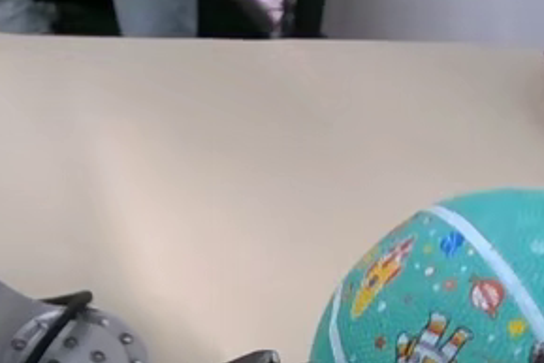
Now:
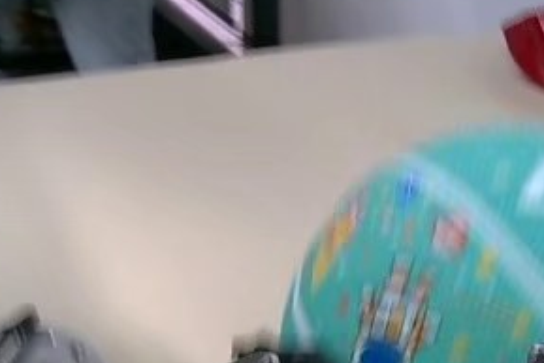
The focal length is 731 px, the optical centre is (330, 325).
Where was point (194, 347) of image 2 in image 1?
[220, 333]
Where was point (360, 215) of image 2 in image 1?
[405, 257]
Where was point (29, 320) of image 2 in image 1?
[85, 302]
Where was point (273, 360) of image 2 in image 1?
on the gripper
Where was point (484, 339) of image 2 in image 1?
out of view
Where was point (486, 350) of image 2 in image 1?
out of view
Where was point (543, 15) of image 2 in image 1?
out of view
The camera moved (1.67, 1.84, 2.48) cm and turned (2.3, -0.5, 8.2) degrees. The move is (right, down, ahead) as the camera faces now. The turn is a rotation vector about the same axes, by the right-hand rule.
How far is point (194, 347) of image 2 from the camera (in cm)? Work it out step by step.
In image 1: (220, 333)
Lens distortion: small
Without the rotation = (220, 333) rotated by (-2.3, 0.5, -8.2) degrees = (231, 377)
Shift in x = 231 - 194 = 37 px
Pixels from centre = 231 - 330 = -99 px
Depth = (focal length * move right - pixels from centre * move ahead) / shift = (731 * 1.67 - (-99) * 2.48) / 37 = (1220.77 - (-245.52)) / 37 = 1466.29 / 37 = 39.6 cm
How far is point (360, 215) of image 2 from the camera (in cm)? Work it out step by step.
In image 1: (405, 257)
Lens distortion: small
Without the rotation = (405, 257) rotated by (-2.3, 0.5, -8.2) degrees = (403, 276)
Shift in y = 276 - 215 = 61 px
Pixels from centre = 276 - 325 = -49 px
Depth = (focal length * move down - pixels from centre * move ahead) / shift = (731 * 1.84 - (-49) * 2.48) / 61 = (1345.04 - (-121.52)) / 61 = 1466.56 / 61 = 24.0 cm
